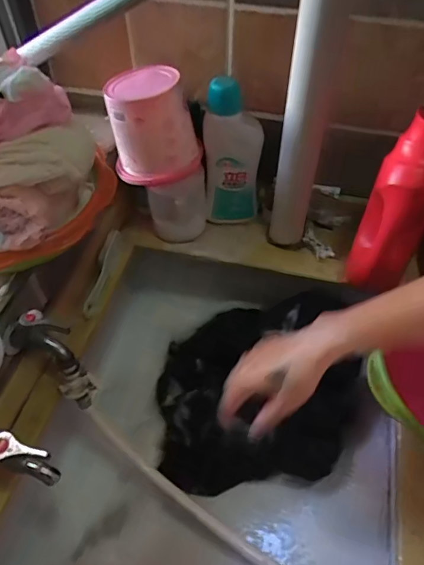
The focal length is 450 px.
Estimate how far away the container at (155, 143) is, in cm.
71.9
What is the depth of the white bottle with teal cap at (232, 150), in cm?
72.2
